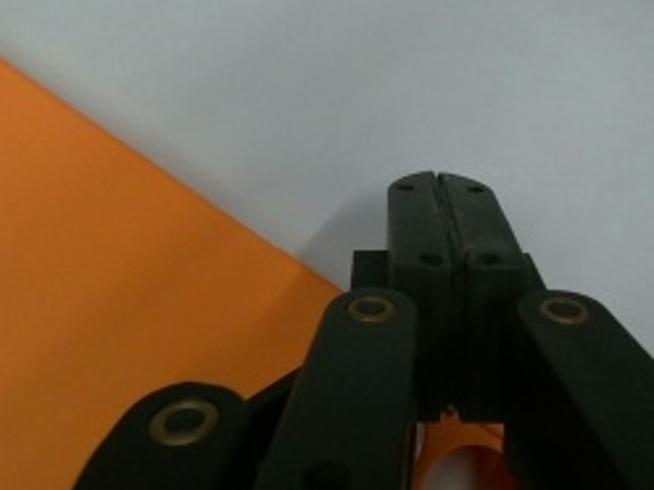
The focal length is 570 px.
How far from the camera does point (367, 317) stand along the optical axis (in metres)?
0.062

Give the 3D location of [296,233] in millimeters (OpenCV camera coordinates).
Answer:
(-5, -2, 112)

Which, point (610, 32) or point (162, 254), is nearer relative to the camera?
point (162, 254)

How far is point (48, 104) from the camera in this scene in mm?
99

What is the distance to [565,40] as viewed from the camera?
0.124m

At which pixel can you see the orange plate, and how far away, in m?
(1,304), 0.091 m

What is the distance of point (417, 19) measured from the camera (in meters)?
0.125

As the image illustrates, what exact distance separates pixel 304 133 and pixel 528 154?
0.155 ft

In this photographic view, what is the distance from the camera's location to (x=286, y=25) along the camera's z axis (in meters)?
0.124

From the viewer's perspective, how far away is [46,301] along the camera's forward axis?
0.091 meters

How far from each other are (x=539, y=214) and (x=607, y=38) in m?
0.048

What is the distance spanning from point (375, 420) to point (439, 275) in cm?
2.4

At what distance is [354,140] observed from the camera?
0.385 ft

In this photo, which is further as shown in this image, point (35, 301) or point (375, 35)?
point (375, 35)

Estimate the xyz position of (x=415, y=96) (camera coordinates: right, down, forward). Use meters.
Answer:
(0.019, -0.032, 0.120)

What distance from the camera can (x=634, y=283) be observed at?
4.33 inches

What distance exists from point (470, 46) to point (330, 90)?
1.32 inches
